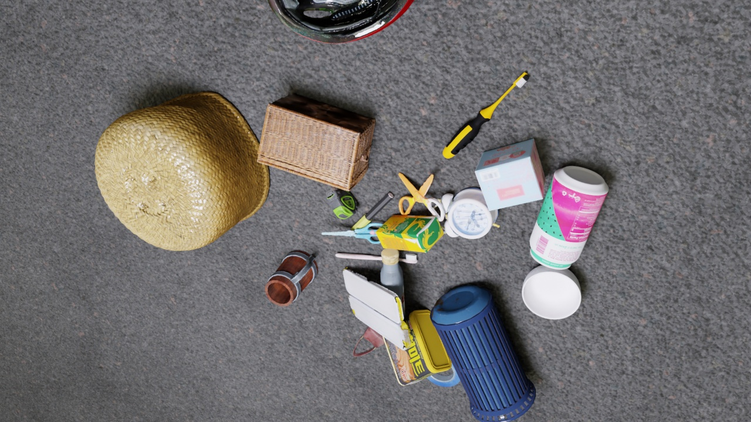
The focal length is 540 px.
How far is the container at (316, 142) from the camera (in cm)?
98.9
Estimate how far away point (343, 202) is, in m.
1.048
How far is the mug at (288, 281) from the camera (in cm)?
115.6
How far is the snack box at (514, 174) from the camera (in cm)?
91.0
